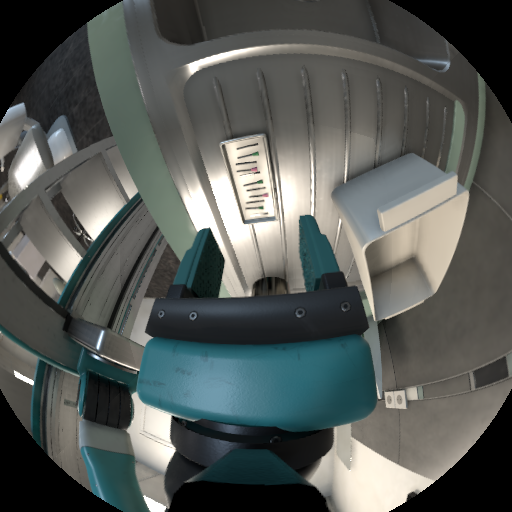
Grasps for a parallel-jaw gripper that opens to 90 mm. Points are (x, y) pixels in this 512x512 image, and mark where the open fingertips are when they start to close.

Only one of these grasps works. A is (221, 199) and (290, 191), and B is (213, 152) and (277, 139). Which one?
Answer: A

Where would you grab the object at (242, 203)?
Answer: [[223, 187], [282, 177]]

